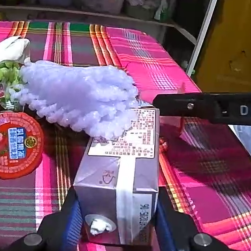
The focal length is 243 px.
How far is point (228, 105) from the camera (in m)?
0.137
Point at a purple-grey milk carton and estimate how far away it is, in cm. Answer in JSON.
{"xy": [122, 174], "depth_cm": 10.6}
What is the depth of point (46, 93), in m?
0.134
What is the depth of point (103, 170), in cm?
10.9
